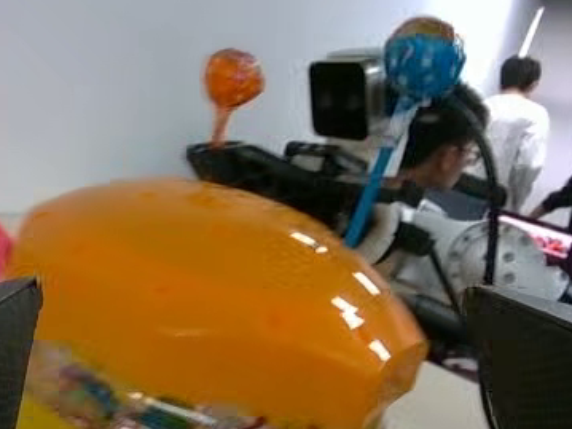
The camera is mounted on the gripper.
Would you say the spot at x=86, y=389 or the spot at x=305, y=255 is farther from the camera? The spot at x=305, y=255.
Which is closest to the camera between the spot at x=445, y=235 and the spot at x=421, y=350? The spot at x=421, y=350.
How far into the scene is the spot at x=156, y=418, counting from the camera? A rough figure will do. 14 cm.
Estimate the distance from the camera to the spot at x=437, y=144. A rough figure will do. 33 cm.
Find the distance between the spot at x=421, y=350 and the spot at x=86, y=389. A rough figure will do. 9 cm.
please estimate depth for the spot at x=341, y=302
A rough figure will do. 16 cm.
How long would a straight line from the spot at x=156, y=418 to the spot at x=341, y=302 be? A rough figure will do. 5 cm.
